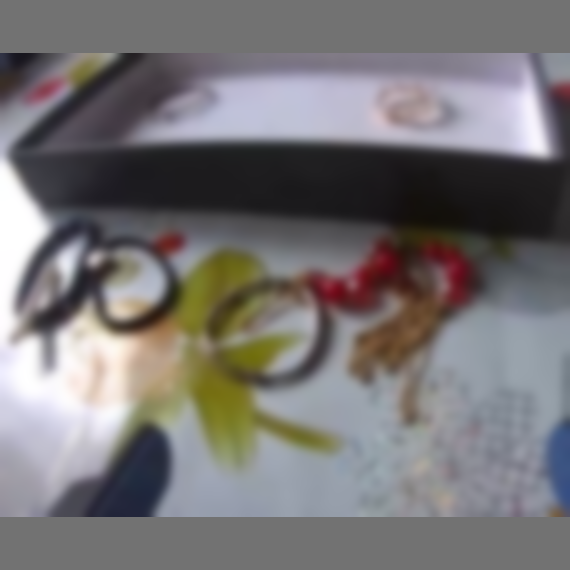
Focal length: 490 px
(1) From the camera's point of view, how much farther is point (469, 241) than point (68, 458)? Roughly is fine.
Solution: 4 centimeters
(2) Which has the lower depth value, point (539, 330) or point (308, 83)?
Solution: point (539, 330)
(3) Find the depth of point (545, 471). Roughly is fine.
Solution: 13 centimeters
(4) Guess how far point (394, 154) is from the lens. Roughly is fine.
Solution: 18 centimeters
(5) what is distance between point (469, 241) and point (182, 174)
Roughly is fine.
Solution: 13 centimeters
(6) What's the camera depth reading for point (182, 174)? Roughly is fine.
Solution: 23 centimeters
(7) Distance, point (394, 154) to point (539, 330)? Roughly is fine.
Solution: 9 centimeters
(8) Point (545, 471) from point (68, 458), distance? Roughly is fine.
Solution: 16 centimeters
